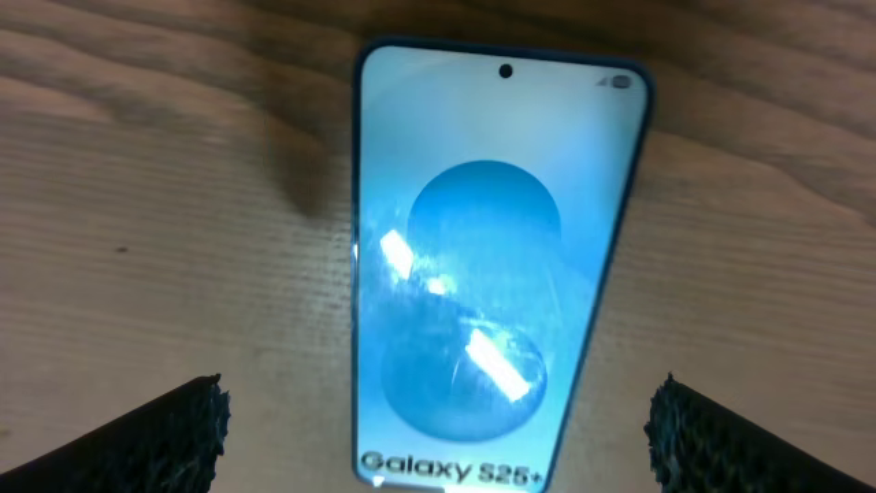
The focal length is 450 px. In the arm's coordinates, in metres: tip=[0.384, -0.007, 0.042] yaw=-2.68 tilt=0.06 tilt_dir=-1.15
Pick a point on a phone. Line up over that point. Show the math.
Phone: at (500, 130)
Where the gripper would land: (438, 306)
Gap right in the image ≈ 0.016 m
Gap up in the image ≈ 0.051 m
Image right, in the arm's axes = (cos(yaw), sin(yaw)) = (cos(-2.68), sin(-2.68)) = (-0.895, -0.445)
Image up, in the arm's axes = (-sin(yaw), cos(yaw)) = (0.445, -0.895)
Move = gap right * image right + gap up * image up = 0.016 * (-0.895, -0.445) + 0.051 * (0.445, -0.895) = (0.008, -0.053) m
New position = tip + move = (0.384, -0.007) + (0.008, -0.053) = (0.392, -0.060) m
Distance to move = sqrt(0.008^2 + (-0.053)^2) = 0.054 m
Lined up before the move (within 0.02 m)? 0.054 >= 0.02, so no
